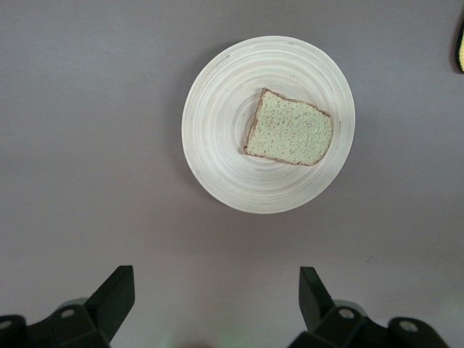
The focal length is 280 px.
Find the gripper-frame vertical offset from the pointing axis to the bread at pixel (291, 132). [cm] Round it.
up 11 centimetres
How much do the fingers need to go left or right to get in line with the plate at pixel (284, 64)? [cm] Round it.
right 9 centimetres
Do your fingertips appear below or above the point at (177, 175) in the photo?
below
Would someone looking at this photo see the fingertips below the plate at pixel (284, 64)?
yes
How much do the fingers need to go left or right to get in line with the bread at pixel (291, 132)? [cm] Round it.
right 11 centimetres
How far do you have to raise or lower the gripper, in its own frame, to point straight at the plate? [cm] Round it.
up 22 centimetres
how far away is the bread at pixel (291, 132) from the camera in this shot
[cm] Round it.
around 49 centimetres
